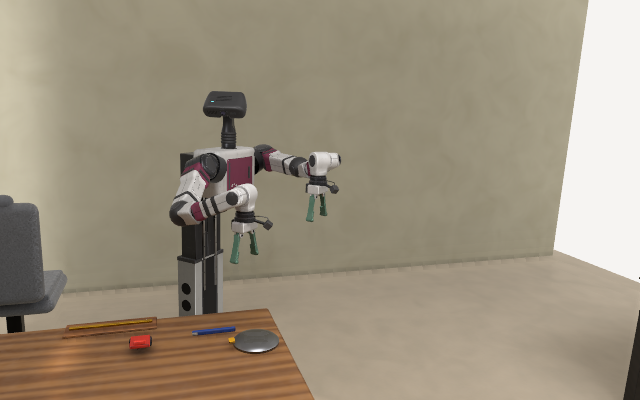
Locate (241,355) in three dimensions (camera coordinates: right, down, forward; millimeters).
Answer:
(-253, 501, 1545)

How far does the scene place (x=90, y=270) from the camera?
12.697 feet

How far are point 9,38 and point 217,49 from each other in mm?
1444

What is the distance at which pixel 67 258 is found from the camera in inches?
149.51

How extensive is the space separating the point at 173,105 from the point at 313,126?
3.872 ft

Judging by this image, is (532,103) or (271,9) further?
(532,103)

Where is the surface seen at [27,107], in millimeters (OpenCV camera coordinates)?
(-2135, -675, 3505)

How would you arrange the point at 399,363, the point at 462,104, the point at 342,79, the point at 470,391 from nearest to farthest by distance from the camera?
the point at 470,391
the point at 399,363
the point at 342,79
the point at 462,104

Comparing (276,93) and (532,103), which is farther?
(532,103)

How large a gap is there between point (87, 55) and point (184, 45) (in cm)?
70.5

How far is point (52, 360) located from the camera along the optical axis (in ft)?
4.83

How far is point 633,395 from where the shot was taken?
2615 millimetres

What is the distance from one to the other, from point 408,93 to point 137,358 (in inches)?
140.17

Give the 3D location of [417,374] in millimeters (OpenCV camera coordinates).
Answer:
(586, 1048, 2883)

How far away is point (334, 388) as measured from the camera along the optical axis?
270.9cm

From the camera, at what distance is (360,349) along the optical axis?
3.15 meters

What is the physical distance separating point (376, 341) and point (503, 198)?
2.52 m

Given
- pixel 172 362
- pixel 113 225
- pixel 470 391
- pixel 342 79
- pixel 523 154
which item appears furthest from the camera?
pixel 523 154

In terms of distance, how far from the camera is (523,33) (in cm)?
468.3

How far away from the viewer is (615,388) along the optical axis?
9.250ft

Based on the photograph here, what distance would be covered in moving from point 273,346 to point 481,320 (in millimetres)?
2522

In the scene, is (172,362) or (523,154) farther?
(523,154)

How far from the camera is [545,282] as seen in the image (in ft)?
14.83
